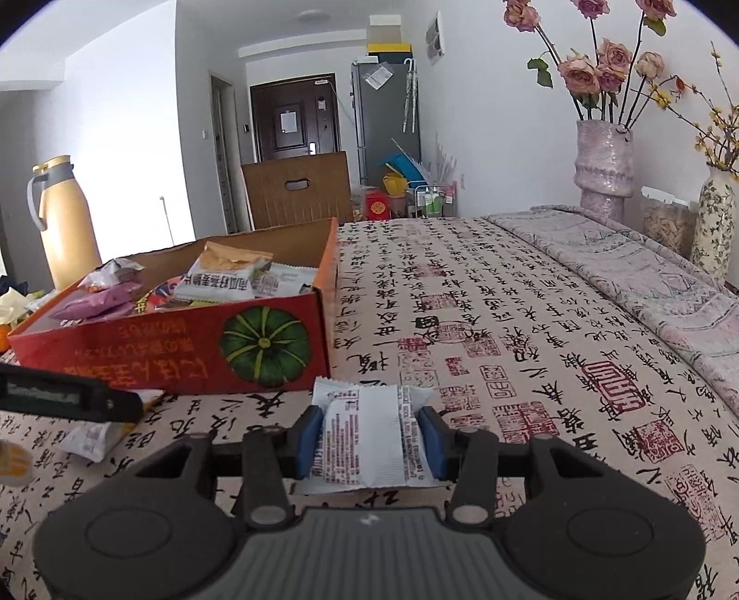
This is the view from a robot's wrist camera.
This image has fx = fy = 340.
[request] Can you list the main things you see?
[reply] Packets, open red box, flower vases, yellow jug, chair, door
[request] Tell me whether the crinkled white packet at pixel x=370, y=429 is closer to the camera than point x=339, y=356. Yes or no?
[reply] Yes
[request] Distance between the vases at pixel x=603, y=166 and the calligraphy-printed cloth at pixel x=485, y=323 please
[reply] About 50.2 centimeters
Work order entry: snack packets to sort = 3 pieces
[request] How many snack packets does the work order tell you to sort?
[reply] 3 pieces
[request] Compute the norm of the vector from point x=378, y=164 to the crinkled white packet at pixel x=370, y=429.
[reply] About 309.3 centimeters
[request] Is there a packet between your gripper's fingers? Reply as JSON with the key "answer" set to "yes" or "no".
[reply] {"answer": "yes"}
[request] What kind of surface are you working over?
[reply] It is a table covered with a pale cloth printed with black characters and red seal-like stamps.
